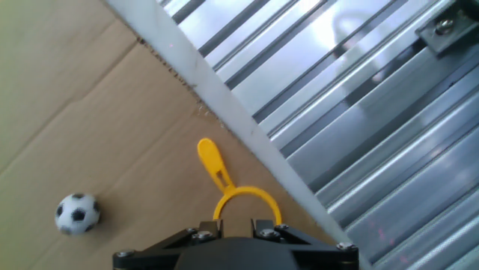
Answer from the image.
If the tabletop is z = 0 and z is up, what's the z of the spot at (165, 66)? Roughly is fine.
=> 0 millimeters
